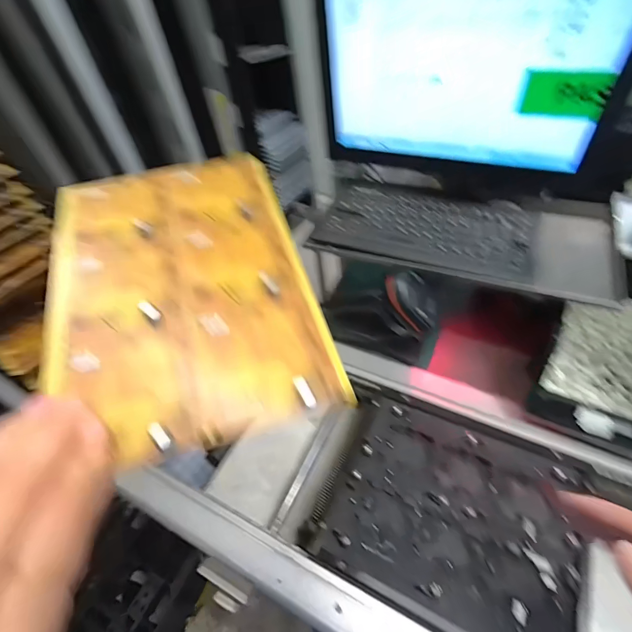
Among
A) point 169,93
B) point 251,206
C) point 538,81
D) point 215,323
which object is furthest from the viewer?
point 169,93

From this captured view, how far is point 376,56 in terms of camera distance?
438 millimetres

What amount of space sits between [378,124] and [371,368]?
34.7 cm

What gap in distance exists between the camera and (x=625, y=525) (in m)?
0.258

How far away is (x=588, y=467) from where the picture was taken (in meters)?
0.428

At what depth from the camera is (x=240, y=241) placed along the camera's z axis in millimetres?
236

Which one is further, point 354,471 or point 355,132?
point 355,132

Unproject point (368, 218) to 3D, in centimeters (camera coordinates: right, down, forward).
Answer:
(7.8, -14.6, 53.8)

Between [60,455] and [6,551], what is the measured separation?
1.39 inches

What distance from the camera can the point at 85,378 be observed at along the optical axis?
0.180m

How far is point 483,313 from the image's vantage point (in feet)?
1.882

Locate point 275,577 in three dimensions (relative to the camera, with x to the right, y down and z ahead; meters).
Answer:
(-0.044, 0.286, 0.393)

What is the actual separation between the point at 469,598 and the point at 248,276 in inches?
15.60

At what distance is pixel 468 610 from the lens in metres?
0.357

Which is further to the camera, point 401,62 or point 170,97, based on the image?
point 170,97

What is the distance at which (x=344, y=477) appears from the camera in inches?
17.61

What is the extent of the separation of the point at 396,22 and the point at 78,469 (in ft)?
1.661

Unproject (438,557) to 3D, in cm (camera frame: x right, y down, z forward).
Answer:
(13.4, 26.3, 39.2)

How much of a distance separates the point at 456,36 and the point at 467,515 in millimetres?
532

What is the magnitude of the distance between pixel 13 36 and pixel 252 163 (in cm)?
65.9

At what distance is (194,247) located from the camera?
0.233 meters

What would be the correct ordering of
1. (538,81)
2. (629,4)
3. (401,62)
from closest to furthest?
1. (629,4)
2. (538,81)
3. (401,62)

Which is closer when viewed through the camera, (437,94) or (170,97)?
(437,94)
